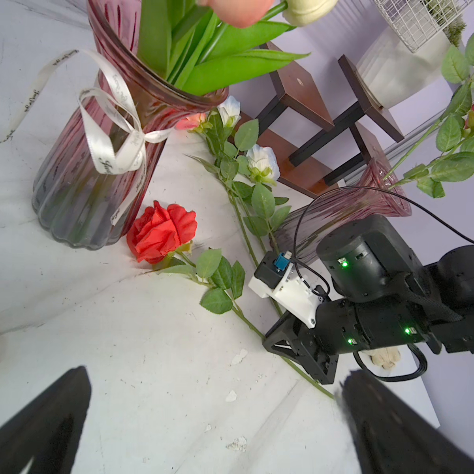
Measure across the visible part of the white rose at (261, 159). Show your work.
Actual size ≈ 6.9 cm
Edge pixels: (258, 145), (266, 181)
Size in pixels = √((266 - 258)² + (181 - 145)²) = 37 px
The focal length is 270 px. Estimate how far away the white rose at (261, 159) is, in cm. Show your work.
Depth = focal length × actual size / size in pixels = 270 × 6.9 / 37 = 50.4 cm
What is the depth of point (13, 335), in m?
0.231
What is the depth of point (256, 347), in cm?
38.8
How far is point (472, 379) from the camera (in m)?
0.616
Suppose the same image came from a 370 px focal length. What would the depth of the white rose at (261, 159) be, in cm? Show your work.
Depth = focal length × actual size / size in pixels = 370 × 6.9 / 37 = 69.0 cm
